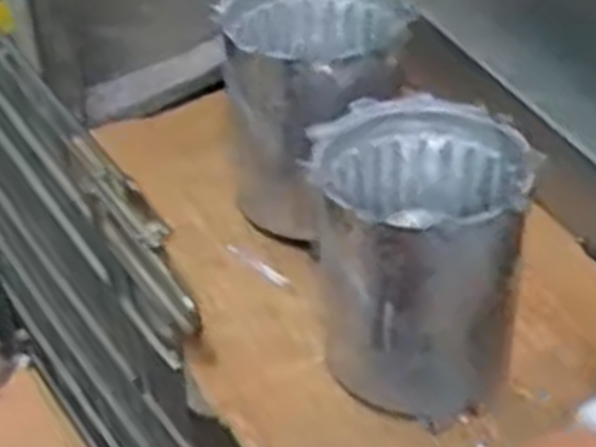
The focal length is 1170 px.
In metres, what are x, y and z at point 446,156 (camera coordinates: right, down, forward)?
(0.069, -0.031, 0.558)

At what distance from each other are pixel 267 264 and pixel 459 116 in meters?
0.140

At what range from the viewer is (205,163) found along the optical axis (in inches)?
25.94

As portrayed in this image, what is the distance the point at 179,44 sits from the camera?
0.736 meters

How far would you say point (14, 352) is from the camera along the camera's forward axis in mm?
1001

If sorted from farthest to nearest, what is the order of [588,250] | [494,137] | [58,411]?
1. [58,411]
2. [588,250]
3. [494,137]

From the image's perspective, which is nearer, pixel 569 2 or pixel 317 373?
pixel 317 373

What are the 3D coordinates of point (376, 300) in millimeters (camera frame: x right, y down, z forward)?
(33, 32, 502)

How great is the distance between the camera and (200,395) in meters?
0.574

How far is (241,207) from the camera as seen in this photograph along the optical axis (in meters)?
0.629

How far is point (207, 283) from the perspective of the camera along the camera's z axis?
604 mm

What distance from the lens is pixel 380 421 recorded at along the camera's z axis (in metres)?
0.546

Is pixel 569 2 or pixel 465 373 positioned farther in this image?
pixel 569 2

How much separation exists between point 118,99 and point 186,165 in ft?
0.336

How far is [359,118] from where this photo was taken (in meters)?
0.540

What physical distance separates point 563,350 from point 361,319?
130 millimetres

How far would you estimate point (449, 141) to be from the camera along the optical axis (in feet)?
1.802

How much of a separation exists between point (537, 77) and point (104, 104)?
274 millimetres

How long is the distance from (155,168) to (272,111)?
4.48 inches

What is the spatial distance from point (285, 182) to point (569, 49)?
0.160 meters

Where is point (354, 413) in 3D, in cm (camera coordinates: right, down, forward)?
(2.6, 8.8, 55.1)

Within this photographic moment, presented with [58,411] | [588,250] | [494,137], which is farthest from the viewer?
[58,411]

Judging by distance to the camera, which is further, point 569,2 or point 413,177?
point 569,2
